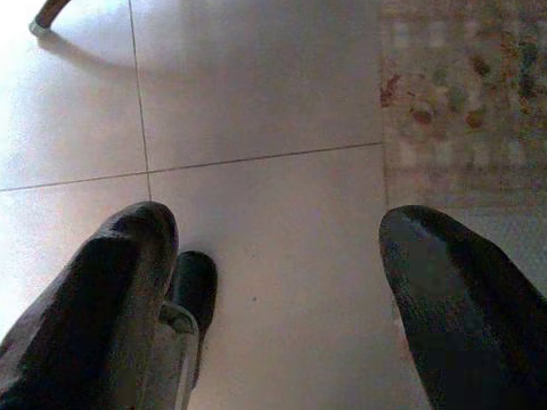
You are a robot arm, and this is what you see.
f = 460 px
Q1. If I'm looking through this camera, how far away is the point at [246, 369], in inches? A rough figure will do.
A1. 25

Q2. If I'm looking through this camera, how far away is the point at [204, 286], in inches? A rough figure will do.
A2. 24

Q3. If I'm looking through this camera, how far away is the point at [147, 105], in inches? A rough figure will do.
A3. 25

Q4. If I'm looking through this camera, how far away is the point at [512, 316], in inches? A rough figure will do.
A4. 3

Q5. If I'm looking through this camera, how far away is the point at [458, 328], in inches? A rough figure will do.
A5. 3

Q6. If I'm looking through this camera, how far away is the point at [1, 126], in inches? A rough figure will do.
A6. 24

